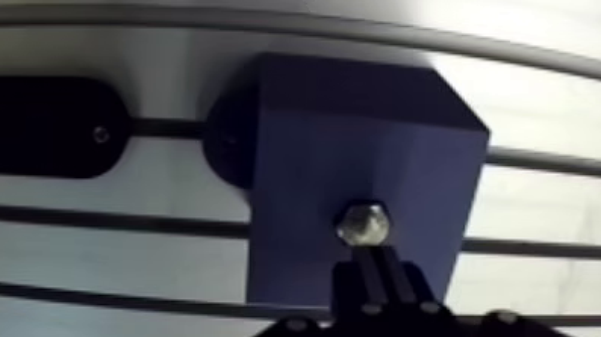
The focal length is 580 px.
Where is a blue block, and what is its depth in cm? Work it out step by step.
Pixel: (371, 135)
Endpoints: (255, 179), (474, 193)
Apparent size = sqrt((474 - 255)^2 + (193 - 179)^2) = 219 px
True size ≈ 7.3 cm
Depth = focal length * true size / apparent size = 580 * 7.3 / 219 = 19.3 cm
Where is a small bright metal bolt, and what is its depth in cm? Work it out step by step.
Pixel: (364, 224)
Endpoints: (336, 224), (391, 224)
Apparent size = 391 - 336 = 55 px
True size ≈ 1.8 cm
Depth = focal length * true size / apparent size = 580 * 1.8 / 55 = 19.0 cm
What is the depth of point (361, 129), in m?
0.176
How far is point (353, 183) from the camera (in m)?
0.186
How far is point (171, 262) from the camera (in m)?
0.287
